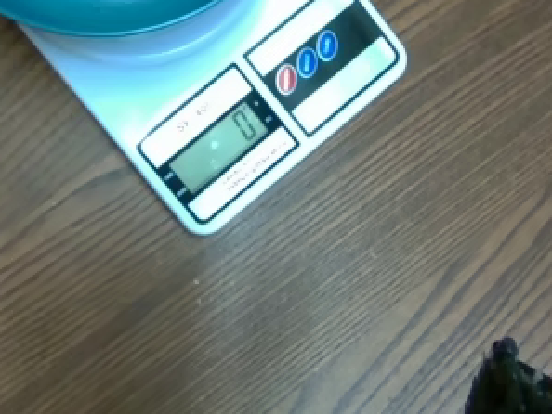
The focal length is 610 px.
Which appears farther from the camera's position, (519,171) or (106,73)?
(519,171)

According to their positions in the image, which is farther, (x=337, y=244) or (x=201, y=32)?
(x=337, y=244)

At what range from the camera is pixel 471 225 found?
1.162ft

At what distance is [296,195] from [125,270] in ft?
0.334

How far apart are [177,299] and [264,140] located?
3.85 inches

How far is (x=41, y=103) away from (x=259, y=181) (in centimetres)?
12.6

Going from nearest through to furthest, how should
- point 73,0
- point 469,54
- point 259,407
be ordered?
point 73,0
point 259,407
point 469,54

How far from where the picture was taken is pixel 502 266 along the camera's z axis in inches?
14.04

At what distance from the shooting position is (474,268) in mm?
354

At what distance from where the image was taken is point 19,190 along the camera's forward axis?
0.312m

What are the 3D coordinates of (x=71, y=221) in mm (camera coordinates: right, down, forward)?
(-111, 8, 316)

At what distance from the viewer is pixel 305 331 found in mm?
337

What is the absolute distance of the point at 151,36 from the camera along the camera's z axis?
0.288 m

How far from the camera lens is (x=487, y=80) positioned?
0.358 m

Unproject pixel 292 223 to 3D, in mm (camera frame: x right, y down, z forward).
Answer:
(8, 9, 337)

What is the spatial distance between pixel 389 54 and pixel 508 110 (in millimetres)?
80

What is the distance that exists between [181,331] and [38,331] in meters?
0.077

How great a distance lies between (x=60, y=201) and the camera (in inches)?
12.42

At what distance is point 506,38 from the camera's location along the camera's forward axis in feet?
1.182

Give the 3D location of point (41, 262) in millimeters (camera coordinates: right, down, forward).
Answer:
(-126, 30, 314)

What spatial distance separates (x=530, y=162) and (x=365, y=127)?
0.096 m

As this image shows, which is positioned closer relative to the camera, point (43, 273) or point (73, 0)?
point (73, 0)

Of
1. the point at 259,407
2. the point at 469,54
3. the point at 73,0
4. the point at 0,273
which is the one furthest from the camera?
the point at 469,54
